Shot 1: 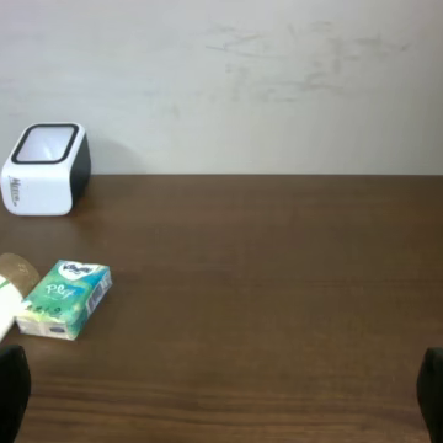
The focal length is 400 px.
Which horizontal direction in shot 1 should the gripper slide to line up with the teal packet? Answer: Left.
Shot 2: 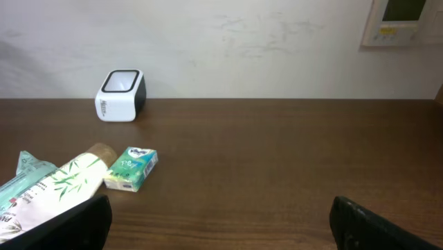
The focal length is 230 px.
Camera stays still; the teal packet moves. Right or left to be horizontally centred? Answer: Right.
